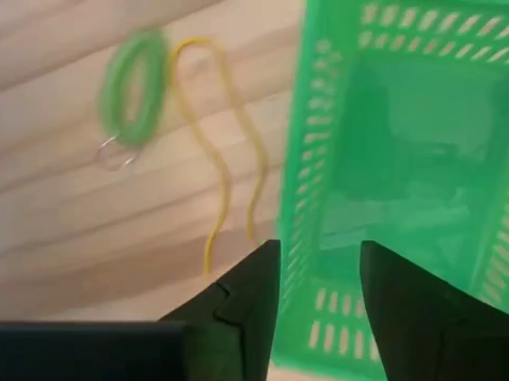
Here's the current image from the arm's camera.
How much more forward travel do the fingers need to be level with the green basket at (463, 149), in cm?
7.1 cm
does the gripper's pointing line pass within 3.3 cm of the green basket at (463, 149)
no
